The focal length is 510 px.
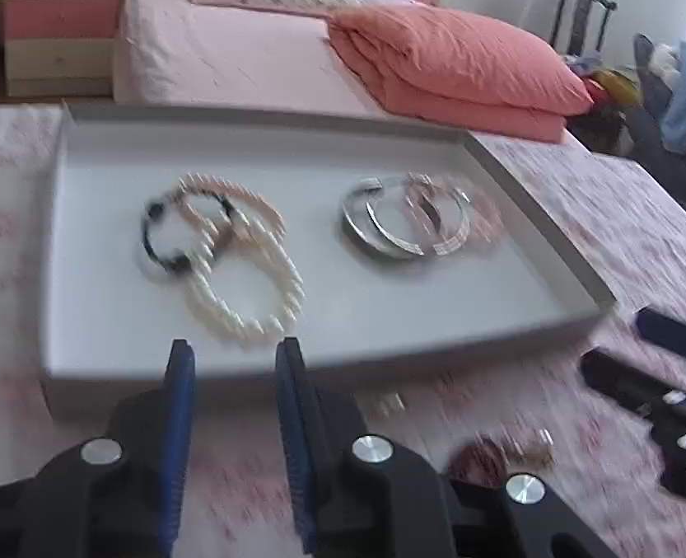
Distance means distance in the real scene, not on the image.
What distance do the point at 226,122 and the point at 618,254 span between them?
1.205 feet

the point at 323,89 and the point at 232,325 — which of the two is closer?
the point at 232,325

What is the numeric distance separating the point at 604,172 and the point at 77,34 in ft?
5.689

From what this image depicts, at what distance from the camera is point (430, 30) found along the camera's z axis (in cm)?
119.5

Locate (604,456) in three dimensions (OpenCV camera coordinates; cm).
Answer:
(15.4, 10.2, 25.1)

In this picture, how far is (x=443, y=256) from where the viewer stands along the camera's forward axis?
1.081 ft

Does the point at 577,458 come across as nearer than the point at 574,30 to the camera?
Yes

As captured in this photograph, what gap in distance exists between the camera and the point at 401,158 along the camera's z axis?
0.397 meters

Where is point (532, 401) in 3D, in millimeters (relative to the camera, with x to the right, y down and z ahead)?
(108, 69, 264)

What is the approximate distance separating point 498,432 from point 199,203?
0.212m

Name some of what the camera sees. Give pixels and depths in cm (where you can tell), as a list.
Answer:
- white tray (403, 346)
- black bead bracelet (168, 235)
- nightstand (61, 33): 145.4 cm
- bed (279, 58): 130.4 cm
- pearl strand (246, 288)

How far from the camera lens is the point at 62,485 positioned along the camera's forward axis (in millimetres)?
63

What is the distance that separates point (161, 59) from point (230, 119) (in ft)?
3.173

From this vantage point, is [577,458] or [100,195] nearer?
[577,458]

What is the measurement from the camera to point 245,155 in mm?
339

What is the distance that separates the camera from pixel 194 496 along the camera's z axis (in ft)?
0.570

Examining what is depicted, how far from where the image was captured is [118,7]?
1478mm

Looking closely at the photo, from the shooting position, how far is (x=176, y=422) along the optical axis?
0.085 metres
